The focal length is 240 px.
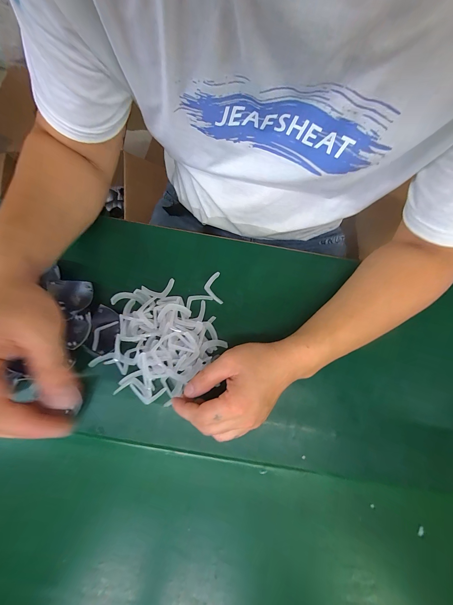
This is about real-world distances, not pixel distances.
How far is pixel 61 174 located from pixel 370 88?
1.113 feet

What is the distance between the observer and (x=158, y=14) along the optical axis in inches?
7.26

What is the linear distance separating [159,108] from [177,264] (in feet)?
0.82

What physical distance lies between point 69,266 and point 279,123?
1.089ft

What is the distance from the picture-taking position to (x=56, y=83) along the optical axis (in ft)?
0.78

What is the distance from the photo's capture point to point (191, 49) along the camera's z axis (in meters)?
0.20

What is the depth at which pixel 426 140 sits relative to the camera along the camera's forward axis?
0.724 feet

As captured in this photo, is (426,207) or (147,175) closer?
(426,207)

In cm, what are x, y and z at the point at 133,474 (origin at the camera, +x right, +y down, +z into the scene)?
(-28.4, 52.3, 72.7)

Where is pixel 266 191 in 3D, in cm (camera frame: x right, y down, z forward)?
(5.9, -16.5, 35.5)

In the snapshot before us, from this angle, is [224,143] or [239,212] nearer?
[224,143]

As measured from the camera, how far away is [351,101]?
0.717 ft

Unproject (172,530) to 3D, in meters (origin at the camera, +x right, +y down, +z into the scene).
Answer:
(-0.150, 0.636, 0.669)

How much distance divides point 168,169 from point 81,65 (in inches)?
9.54

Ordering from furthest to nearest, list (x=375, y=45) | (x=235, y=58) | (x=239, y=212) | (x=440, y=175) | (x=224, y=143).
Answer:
(x=239, y=212), (x=224, y=143), (x=440, y=175), (x=235, y=58), (x=375, y=45)

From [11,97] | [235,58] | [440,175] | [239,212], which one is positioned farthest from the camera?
[11,97]

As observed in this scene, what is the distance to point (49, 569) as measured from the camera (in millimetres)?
542

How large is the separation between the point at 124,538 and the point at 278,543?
0.40 metres

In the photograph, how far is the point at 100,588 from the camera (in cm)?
55.9

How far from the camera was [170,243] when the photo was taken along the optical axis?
46.5 cm

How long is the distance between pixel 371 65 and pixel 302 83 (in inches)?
2.10

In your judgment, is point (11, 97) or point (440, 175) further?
point (11, 97)

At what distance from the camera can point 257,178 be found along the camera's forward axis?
1.083ft
